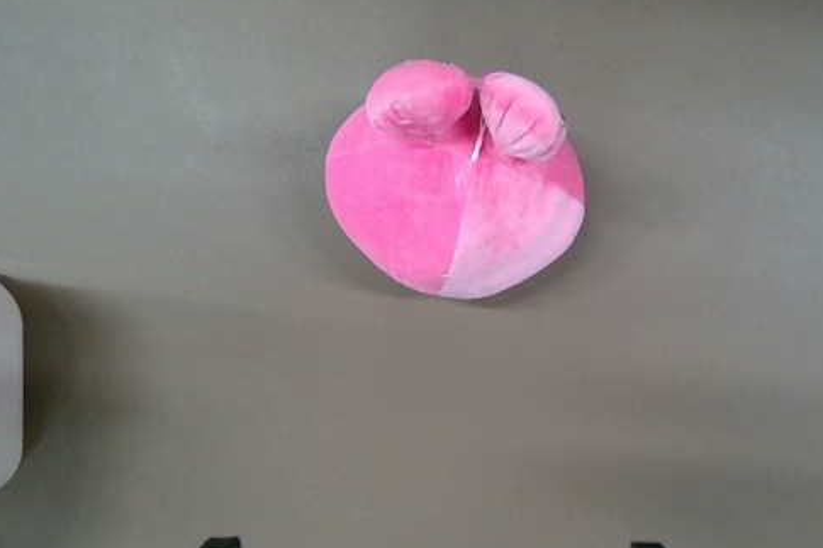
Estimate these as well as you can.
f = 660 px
Q1. For a 8 cm opening, is the toy at [453, 172] narrow enough? Reply YES or NO.
A1. NO

Q2. how wide the round ear at [419, 97] is (cm)?
A2. 5.7 cm

Q3. The toy at [453, 172] to the round ear at [419, 97], how far (cm)?
A3. 6.1 cm

